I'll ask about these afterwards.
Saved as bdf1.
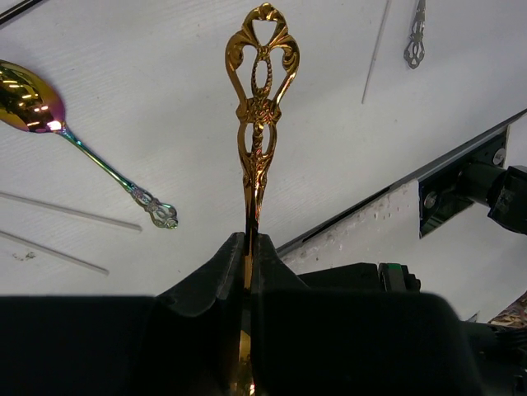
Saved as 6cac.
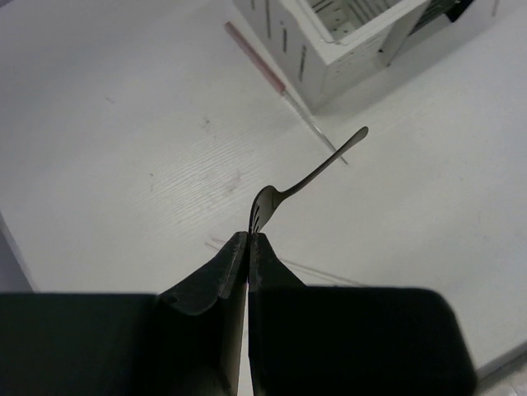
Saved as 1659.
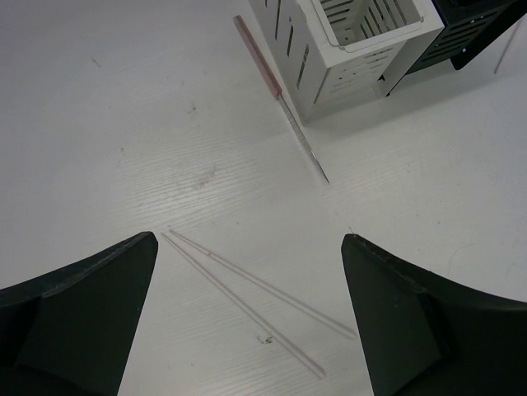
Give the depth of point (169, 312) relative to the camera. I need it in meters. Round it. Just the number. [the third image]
0.35
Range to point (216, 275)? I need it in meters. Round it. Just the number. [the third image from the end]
0.09
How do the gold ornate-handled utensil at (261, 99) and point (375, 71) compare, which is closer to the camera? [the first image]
gold ornate-handled utensil at (261, 99)
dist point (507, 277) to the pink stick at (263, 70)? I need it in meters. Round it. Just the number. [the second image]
0.38
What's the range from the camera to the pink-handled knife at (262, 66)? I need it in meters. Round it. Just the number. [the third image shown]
0.39
